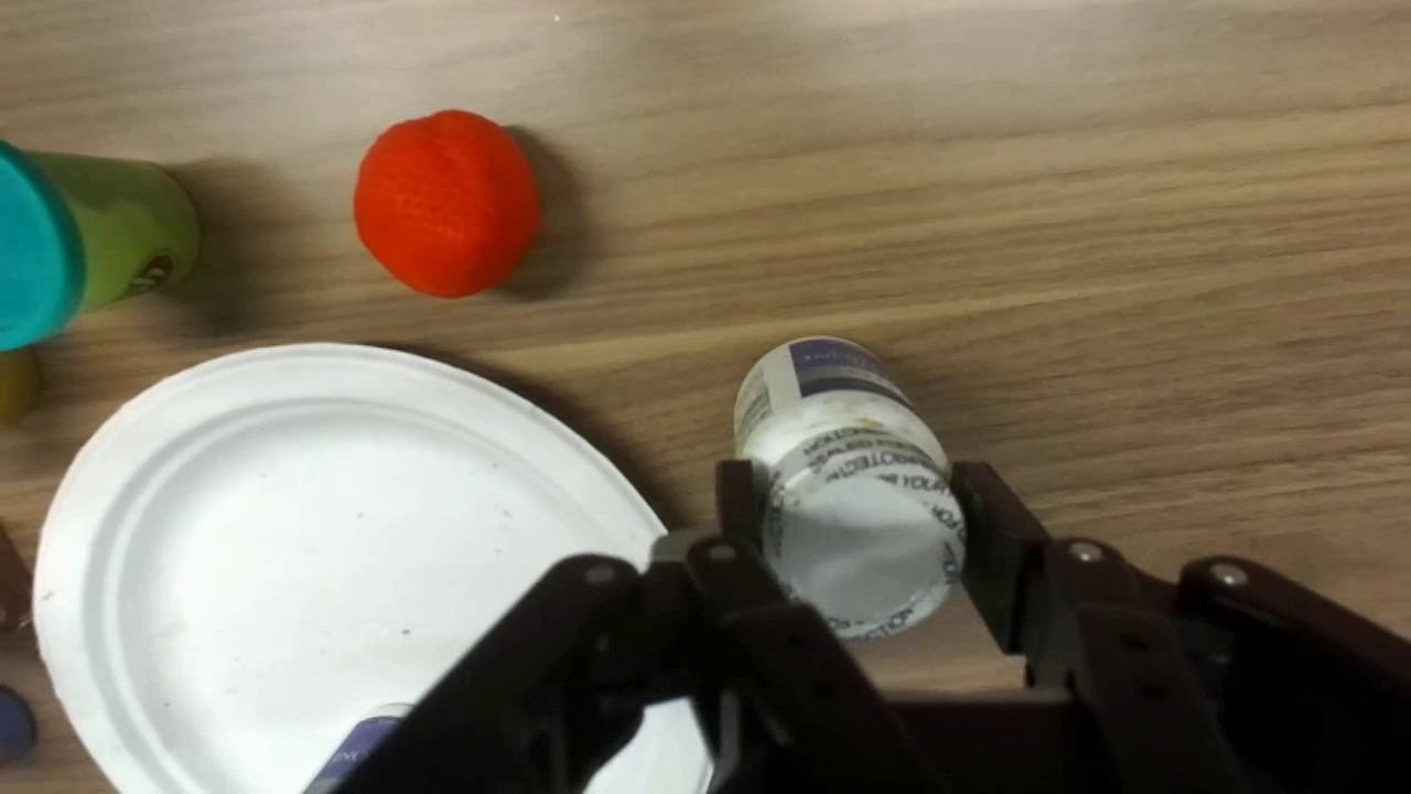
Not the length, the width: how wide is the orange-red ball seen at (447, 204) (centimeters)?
4.4 cm

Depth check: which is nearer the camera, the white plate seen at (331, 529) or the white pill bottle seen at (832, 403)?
The white pill bottle

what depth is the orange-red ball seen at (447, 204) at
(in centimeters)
18.4 cm

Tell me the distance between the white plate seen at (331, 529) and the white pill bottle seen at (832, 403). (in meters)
0.178 m

